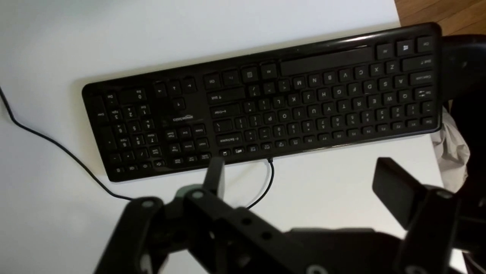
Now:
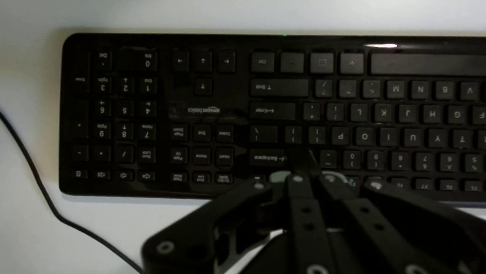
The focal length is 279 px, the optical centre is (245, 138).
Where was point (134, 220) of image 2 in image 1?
[159, 187]
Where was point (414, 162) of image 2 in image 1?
[317, 125]
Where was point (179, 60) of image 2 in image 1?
[159, 90]
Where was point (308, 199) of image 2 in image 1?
on the gripper
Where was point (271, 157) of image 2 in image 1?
[230, 139]
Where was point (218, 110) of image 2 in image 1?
[192, 116]
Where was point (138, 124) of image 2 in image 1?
[145, 134]
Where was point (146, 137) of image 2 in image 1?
[152, 141]
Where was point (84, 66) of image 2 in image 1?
[100, 105]
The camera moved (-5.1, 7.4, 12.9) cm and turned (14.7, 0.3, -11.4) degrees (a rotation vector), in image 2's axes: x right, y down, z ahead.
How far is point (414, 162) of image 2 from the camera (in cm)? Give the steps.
In image 1: (317, 125)
Lens distortion: small
With the camera's turn undone = (317, 125) rotated by (-14.7, -0.3, 11.4) degrees = (311, 212)
Disparity in x = 311 - 414 = -103 px
Pixels from centre = 311 - 245 = 66 px
Depth = (focal length * move right - pixels from centre * move ahead) / disparity = (279 * (-5.1) - 66 * 12.9) / (-103) = (-1422.9 - 851.4) / (-103) = -2274.3 / (-103) = 22.1 cm
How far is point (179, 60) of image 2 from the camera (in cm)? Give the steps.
In image 1: (159, 90)
Lens distortion: small
With the camera's turn undone = (159, 90) rotated by (-14.7, -0.3, 11.4) degrees = (163, 146)
Disparity in y = 146 - 60 = 86 px
Pixels from centre = 146 - 138 = 8 px
Depth = (focal length * move down - pixels from centre * move ahead) / disparity = (279 * 7.4 - 8 * 12.9) / 86 = (2064.6 - 103.2) / 86 = 1961.4 / 86 = 22.8 cm
